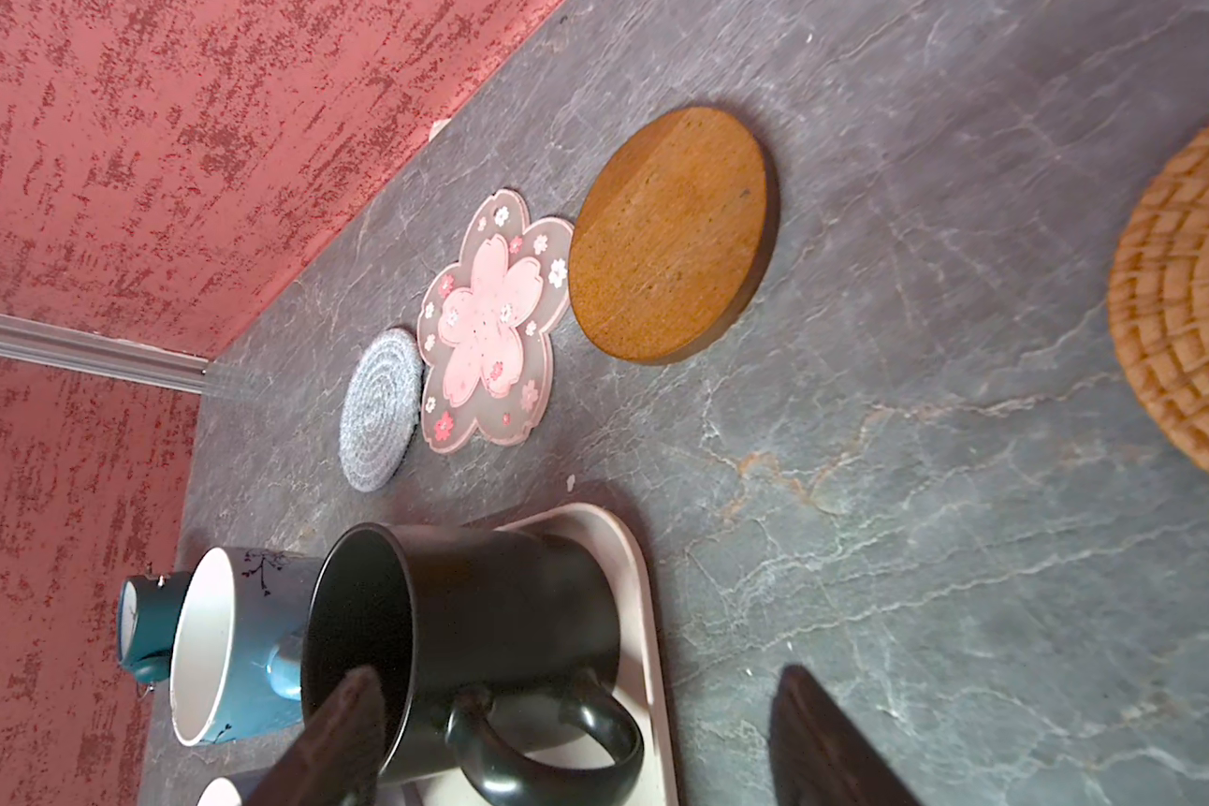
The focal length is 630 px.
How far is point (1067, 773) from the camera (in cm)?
15.6
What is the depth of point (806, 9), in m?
0.26
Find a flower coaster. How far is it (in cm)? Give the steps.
Location: (494, 300)
Opposite edges: (464, 444), (517, 194)
Apparent size = sqrt((517 - 464)^2 + (444 - 194)^2) = 256 px
True size ≈ 14.3 cm
Depth = focal length * true size / apparent size = 630 * 14.3 / 256 = 35.2 cm
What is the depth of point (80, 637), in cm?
70.8
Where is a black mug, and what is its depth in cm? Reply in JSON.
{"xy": [481, 624], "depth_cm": 21.2}
